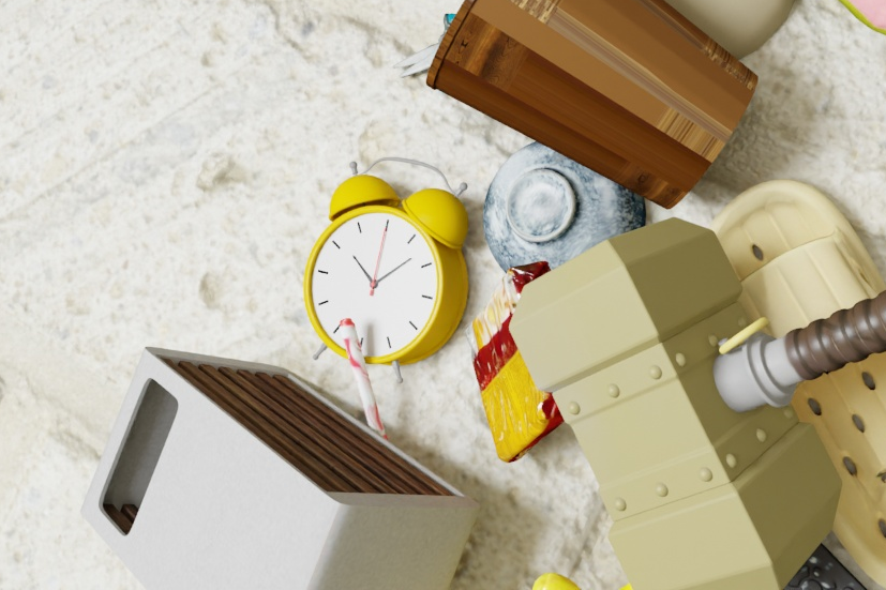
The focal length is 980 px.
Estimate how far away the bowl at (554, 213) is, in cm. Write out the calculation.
Endpoints: (482, 206), (646, 206)
Actual span: about 10.9 cm
Apparent span = 646 - 482 = 164 px
Depth = focal length * actual span / apparent span = 980 * 10.9 / 164 = 65.1 cm
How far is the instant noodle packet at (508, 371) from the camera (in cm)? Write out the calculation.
Endpoints: (509, 268), (524, 454)
Actual span: about 11.7 cm
Apparent span = sqrt((524 - 509)^2 + (454 - 268)^2) = 187 px
Depth = focal length * actual span / apparent span = 980 * 11.7 / 187 = 61.3 cm
